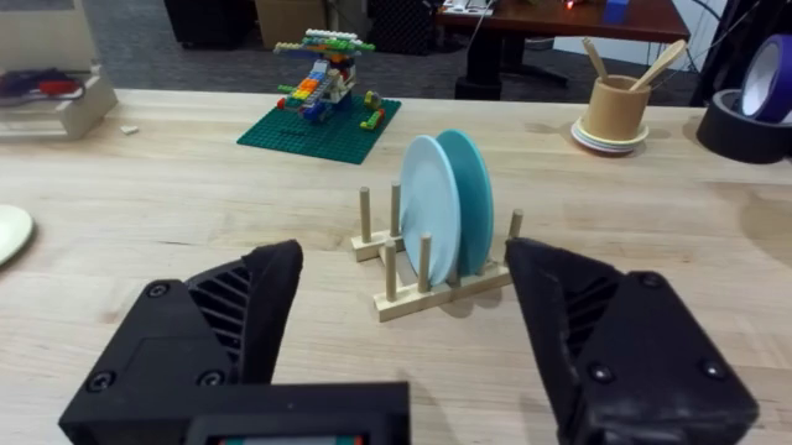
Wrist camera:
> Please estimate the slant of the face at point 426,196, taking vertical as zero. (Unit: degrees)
8
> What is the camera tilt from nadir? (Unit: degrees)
49
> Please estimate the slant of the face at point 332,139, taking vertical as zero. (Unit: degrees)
88
